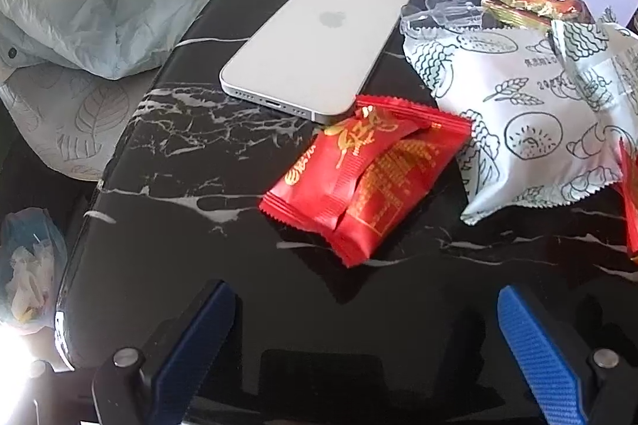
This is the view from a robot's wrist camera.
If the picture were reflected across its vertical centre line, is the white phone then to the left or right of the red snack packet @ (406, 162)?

right

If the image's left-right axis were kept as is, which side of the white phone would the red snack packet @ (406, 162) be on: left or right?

right

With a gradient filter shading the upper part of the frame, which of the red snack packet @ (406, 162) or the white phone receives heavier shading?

the white phone

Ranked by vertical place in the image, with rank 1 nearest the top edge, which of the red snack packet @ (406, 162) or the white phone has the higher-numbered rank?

the red snack packet

